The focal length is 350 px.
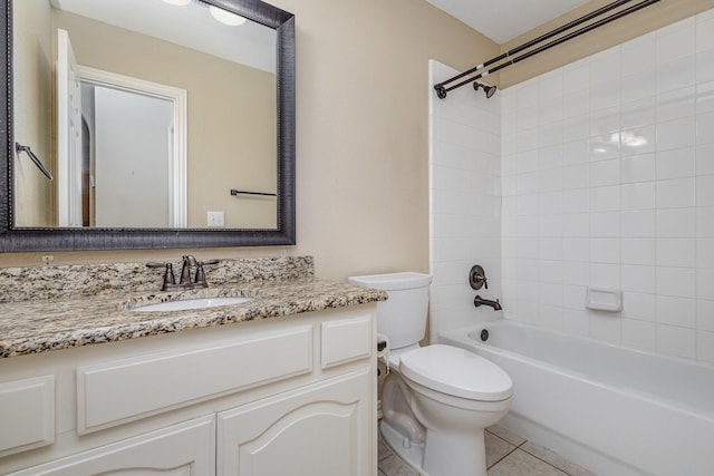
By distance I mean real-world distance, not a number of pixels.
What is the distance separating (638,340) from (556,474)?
0.92 metres

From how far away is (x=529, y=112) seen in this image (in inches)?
93.1

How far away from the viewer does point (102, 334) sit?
0.70 meters

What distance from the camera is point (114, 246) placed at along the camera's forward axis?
113cm

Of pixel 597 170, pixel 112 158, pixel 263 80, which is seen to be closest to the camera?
pixel 112 158

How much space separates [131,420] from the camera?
0.74 metres

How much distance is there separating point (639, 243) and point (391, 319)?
1444 mm

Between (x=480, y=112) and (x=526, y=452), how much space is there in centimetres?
201

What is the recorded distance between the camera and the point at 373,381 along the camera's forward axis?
3.77 feet

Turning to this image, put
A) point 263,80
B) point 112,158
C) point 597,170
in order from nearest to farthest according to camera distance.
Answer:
point 112,158
point 263,80
point 597,170

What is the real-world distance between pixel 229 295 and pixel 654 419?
5.32 feet

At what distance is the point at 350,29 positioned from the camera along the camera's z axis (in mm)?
1734

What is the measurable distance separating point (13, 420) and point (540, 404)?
1.84 metres

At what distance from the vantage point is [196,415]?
82 cm

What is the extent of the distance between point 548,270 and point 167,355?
7.37ft

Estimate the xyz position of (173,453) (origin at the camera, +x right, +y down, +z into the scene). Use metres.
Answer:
(-0.42, 0.49, 0.79)

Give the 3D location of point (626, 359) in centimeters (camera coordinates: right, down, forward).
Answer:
(145, 66, 186)

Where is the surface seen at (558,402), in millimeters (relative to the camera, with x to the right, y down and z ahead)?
(905, 742, 1554)

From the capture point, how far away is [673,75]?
1767mm

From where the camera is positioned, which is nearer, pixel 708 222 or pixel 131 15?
pixel 131 15

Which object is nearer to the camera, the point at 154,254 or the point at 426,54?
the point at 154,254

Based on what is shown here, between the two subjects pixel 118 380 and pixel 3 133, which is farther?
pixel 3 133

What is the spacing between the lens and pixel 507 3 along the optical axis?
209cm
